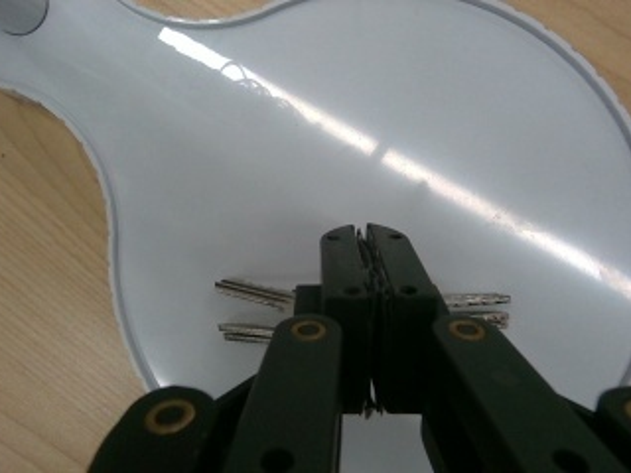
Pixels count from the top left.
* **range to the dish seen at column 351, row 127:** 138 millimeters.
